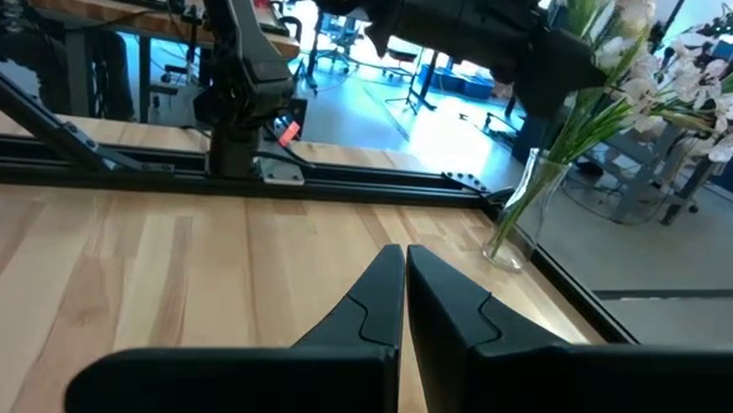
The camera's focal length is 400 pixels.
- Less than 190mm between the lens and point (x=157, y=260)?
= no
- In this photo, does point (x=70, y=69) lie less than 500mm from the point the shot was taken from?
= no
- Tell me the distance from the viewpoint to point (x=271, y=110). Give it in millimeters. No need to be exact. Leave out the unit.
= 440
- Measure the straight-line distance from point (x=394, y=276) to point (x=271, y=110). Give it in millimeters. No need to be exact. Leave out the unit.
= 391
